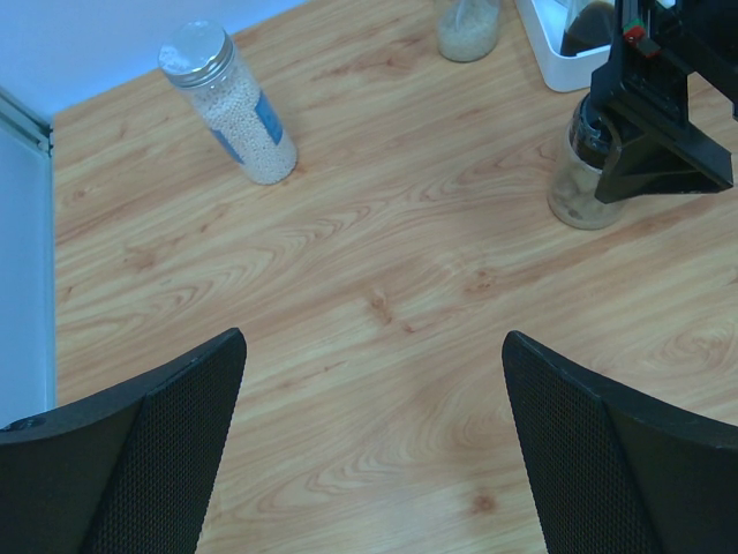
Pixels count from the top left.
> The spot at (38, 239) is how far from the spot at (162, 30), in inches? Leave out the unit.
11.9
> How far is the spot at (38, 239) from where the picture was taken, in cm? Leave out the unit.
55.1
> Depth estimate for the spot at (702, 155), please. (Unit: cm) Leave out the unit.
22.8
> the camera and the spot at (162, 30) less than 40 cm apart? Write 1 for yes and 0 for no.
0
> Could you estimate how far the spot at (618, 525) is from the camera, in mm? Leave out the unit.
79
